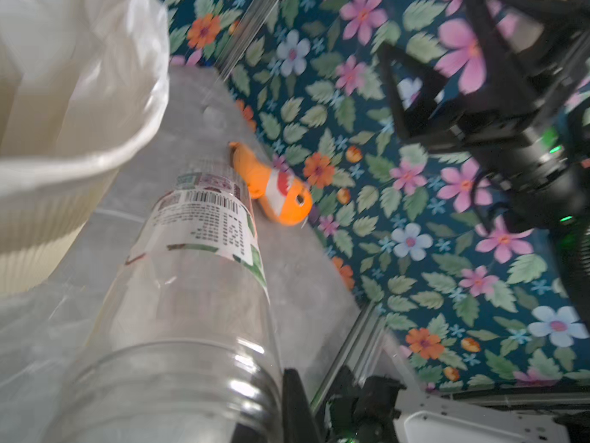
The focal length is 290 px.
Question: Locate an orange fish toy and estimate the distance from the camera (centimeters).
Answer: x=275, y=194, 60.7 cm

